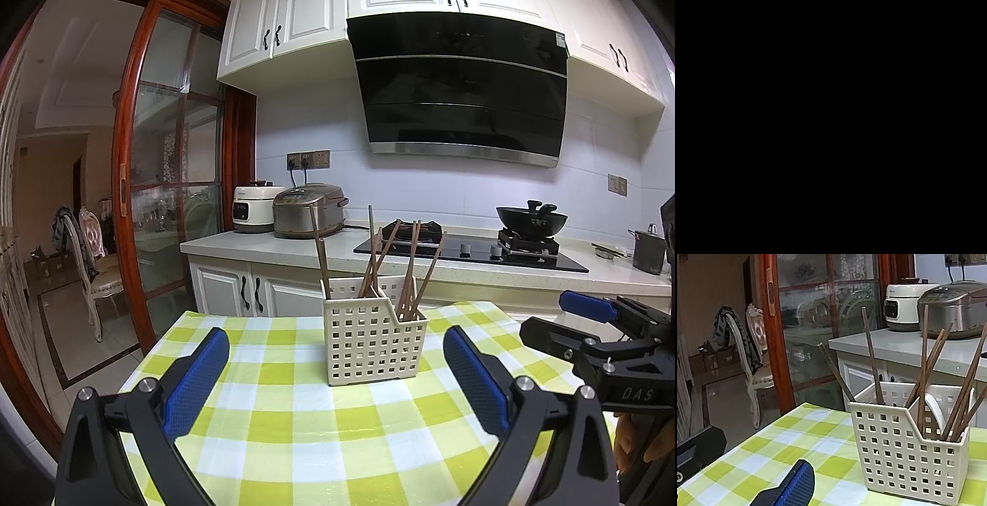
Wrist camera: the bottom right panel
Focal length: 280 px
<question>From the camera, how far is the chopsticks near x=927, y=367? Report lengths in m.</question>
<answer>Estimated at 0.35 metres.</answer>
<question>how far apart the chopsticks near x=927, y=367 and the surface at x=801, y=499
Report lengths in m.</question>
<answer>Roughly 0.29 metres in a straight line.</answer>
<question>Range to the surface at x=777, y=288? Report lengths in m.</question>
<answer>It's roughly 1.25 metres from the lens.</answer>
